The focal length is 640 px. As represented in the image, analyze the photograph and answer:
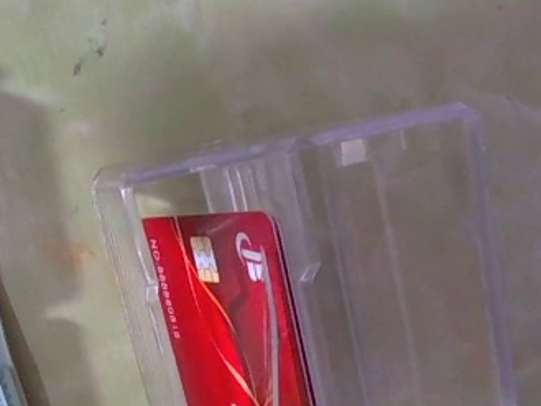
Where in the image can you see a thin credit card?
[273, 369]

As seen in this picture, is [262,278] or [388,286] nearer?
[262,278]

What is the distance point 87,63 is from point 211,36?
33 mm

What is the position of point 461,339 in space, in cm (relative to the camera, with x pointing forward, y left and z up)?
(18.2, -5.5, -3.9)

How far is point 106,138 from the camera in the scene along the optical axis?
0.568 ft

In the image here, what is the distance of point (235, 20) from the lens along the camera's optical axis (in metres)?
0.171

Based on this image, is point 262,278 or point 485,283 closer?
point 262,278

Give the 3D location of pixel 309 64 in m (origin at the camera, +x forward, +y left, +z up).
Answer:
(0.173, -0.010, 0.036)

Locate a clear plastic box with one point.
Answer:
[426, 303]

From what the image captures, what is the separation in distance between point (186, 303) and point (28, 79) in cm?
7.7

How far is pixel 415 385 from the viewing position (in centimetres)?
18.3

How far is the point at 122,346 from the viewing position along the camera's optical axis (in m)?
0.179

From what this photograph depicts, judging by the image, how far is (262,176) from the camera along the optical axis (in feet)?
0.573

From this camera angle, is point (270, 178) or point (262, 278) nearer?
point (262, 278)

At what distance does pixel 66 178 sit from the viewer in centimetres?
17.4

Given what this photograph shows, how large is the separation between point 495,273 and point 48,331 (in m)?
0.128

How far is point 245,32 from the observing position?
171 millimetres

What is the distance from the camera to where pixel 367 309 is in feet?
0.590

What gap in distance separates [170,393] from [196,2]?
107mm
